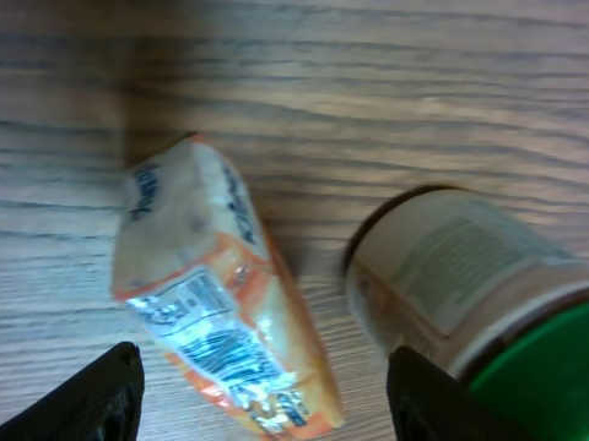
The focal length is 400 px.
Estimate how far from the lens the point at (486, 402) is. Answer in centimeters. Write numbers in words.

nine centimetres

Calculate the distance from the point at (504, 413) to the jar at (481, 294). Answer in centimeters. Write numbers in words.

three centimetres

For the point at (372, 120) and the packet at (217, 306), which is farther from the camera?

the point at (372, 120)

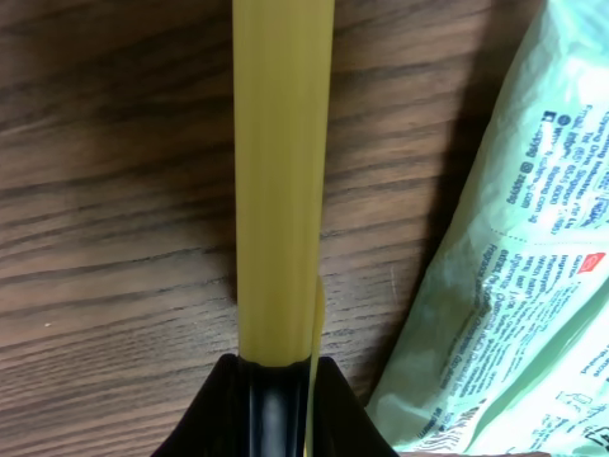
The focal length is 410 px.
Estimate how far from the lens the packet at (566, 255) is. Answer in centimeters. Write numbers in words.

ten centimetres

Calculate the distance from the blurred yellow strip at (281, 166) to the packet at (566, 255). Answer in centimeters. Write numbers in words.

eight centimetres

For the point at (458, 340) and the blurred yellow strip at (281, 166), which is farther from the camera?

the point at (458, 340)

